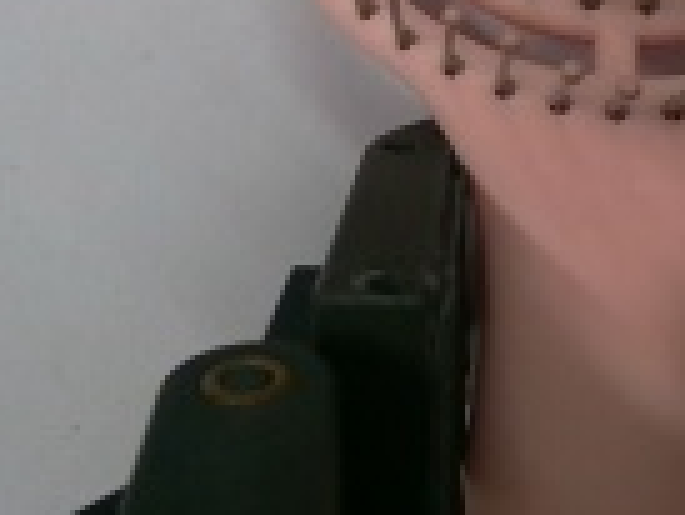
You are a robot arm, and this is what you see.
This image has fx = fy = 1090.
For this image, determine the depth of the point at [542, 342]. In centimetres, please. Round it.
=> 8 centimeters
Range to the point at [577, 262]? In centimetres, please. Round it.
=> 8 centimeters
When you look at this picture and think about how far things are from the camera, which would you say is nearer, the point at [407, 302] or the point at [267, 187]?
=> The point at [407, 302]
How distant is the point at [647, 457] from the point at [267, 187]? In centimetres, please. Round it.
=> 5 centimeters
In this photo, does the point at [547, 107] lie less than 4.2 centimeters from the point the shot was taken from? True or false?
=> False
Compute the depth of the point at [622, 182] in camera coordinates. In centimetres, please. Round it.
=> 8 centimeters
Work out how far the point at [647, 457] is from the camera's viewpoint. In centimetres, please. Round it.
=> 8 centimeters
